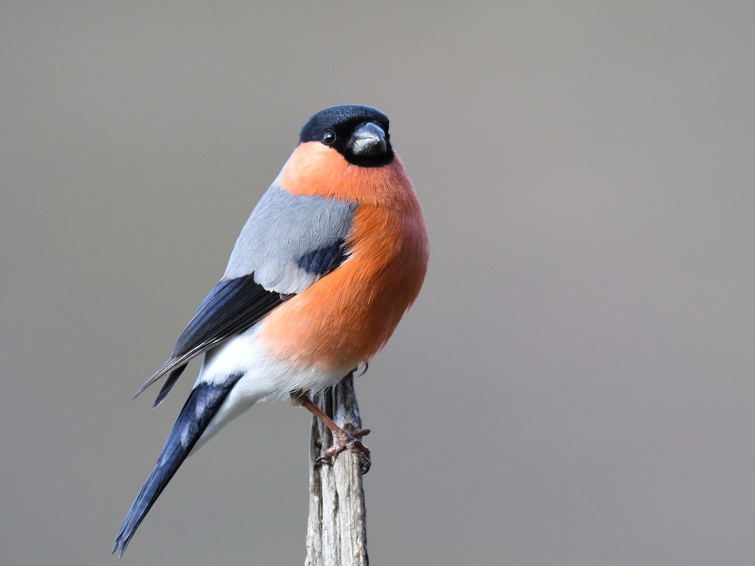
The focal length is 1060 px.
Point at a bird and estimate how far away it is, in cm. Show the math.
Location: (301, 291)
Opposite edges: (120, 554), (385, 116)
Apparent size = √((385 − 120)² + (554 − 116)²) = 512 px
Physical size ≈ 14.5 cm
Distance = focal length × physical size ÷ apparent size = 1060 × 14.5 ÷ 512 = 30.0 cm
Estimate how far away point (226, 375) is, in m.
0.304
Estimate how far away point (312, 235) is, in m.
0.301
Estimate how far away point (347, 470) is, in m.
0.281
